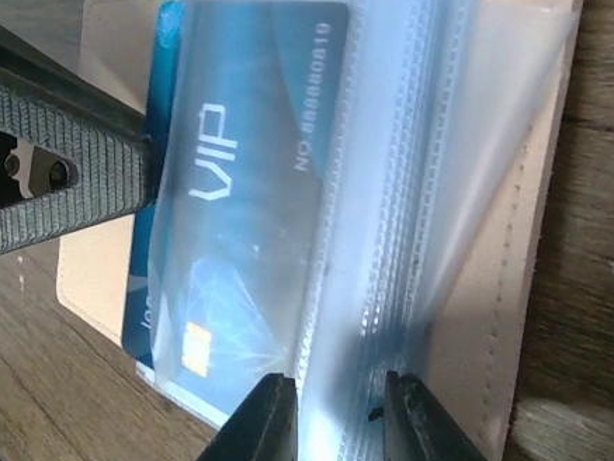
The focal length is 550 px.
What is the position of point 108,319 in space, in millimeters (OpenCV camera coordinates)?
(-60, 27, 170)

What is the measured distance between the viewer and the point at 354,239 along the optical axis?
3.77 inches

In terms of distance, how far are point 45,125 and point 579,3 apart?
0.102 metres

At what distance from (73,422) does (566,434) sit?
17.3cm

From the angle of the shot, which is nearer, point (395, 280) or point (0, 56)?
point (395, 280)

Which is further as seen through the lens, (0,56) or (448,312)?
(0,56)

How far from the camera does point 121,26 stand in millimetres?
173

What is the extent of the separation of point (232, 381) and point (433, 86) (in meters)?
0.072

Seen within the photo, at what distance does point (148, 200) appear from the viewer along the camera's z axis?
0.407 ft

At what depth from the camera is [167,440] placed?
159 mm

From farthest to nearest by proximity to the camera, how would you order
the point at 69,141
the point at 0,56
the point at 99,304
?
the point at 99,304 > the point at 0,56 > the point at 69,141

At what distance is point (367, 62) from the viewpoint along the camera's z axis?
93 mm

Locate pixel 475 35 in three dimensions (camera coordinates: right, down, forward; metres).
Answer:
(0.026, -0.030, 0.082)

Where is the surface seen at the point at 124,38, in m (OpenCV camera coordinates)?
(-0.057, -0.060, 0.172)

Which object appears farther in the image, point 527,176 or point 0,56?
point 0,56

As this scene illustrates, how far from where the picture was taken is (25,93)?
11.3 centimetres

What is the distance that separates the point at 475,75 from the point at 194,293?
75 mm

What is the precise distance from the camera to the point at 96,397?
18.8 centimetres

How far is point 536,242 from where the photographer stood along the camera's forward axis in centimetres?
8.2

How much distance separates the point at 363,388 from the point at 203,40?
0.258 feet

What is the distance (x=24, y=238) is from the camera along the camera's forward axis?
122mm

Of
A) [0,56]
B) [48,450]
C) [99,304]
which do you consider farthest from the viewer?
[48,450]

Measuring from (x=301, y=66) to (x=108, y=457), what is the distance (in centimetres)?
14.6
